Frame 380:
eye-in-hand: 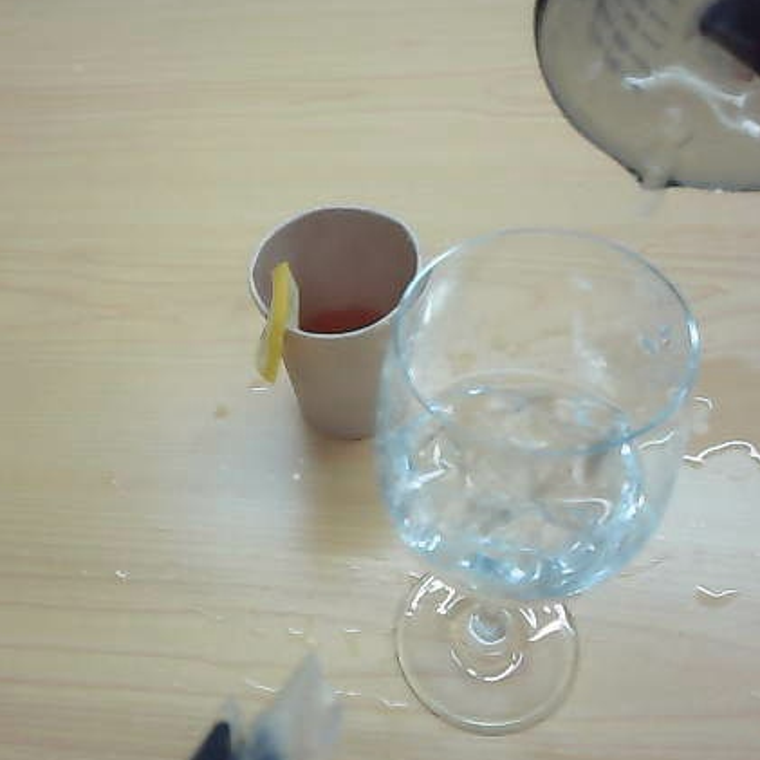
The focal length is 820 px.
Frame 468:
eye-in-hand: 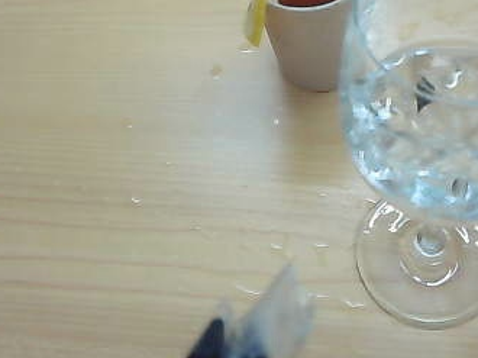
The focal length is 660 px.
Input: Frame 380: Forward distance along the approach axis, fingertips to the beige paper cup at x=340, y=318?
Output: approximately 31.8 centimetres
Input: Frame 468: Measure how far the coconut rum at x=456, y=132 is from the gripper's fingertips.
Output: approximately 12.1 centimetres
